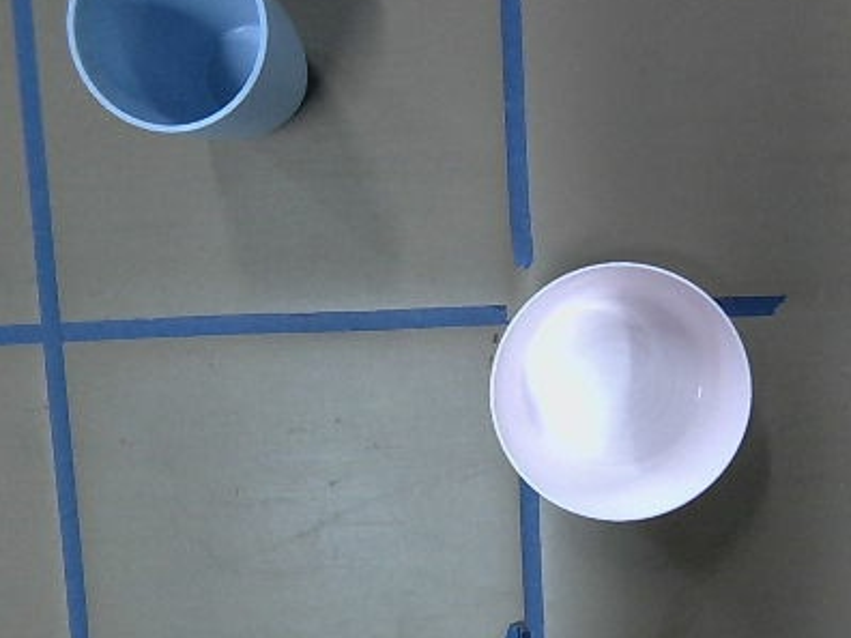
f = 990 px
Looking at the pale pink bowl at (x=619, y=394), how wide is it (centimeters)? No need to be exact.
About 12 centimeters
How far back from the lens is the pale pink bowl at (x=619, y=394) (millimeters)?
About 496 millimeters
